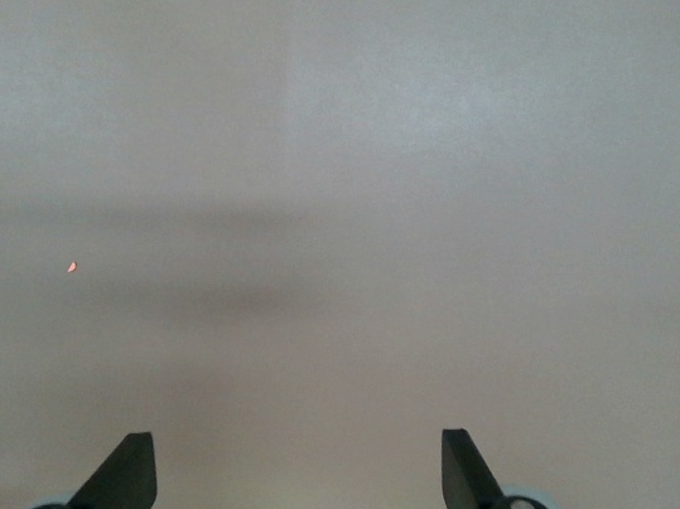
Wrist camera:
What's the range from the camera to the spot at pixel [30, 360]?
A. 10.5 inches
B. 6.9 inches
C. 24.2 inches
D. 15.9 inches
C

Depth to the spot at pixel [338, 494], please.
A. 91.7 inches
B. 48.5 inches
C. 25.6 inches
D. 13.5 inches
C

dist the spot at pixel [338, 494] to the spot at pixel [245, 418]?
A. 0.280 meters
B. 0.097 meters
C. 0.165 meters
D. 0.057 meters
C

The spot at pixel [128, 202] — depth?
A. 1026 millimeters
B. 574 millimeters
B

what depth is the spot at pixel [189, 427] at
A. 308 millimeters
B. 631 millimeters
B

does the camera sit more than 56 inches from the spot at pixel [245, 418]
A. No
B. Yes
A

